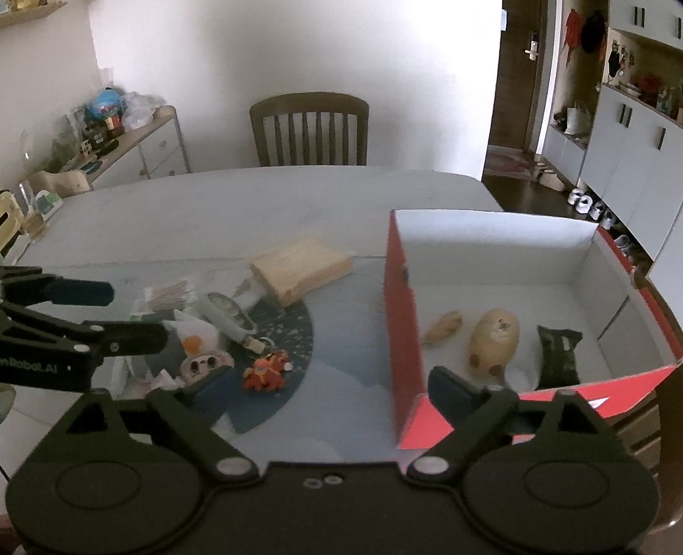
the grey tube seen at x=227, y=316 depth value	32 centimetres
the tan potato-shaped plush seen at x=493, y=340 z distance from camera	27 centimetres
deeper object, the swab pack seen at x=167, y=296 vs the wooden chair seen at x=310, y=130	the wooden chair
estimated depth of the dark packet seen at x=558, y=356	26 centimetres
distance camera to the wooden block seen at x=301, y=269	37 centimetres
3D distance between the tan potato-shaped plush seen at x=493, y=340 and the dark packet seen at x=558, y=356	8 centimetres
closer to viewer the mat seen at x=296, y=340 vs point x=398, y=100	the mat seen at x=296, y=340
